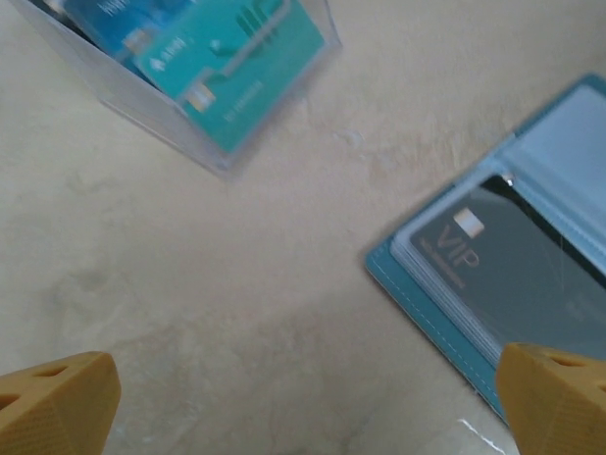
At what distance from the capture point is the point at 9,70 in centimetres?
22.8

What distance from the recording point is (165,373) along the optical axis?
162mm

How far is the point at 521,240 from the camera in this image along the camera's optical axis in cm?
16.5

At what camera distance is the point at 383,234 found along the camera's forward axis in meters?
0.178

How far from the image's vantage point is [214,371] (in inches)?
6.34

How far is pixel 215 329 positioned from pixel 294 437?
0.179ft

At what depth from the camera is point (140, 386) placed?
160mm

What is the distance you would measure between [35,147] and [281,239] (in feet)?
0.487

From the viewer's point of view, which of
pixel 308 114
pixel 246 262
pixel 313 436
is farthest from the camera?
pixel 308 114

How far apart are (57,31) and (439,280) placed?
200 millimetres

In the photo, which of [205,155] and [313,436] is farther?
[205,155]

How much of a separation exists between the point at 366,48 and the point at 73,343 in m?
0.214

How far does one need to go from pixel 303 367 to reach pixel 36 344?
120mm

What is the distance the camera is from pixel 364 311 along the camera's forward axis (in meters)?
0.166

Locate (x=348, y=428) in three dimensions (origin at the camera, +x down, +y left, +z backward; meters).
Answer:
(0.079, -0.018, -0.151)

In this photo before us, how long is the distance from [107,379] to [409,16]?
23.8 cm

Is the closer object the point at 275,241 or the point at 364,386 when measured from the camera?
the point at 364,386

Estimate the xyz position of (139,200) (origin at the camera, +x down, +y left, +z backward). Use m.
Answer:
(-0.014, 0.082, -0.192)

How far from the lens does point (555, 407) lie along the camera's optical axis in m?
0.074

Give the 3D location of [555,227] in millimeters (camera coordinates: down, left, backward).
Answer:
(0, -111, -167)

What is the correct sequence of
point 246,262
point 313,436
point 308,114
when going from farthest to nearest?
point 308,114
point 246,262
point 313,436

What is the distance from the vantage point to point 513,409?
0.290ft

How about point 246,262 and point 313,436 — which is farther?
point 246,262
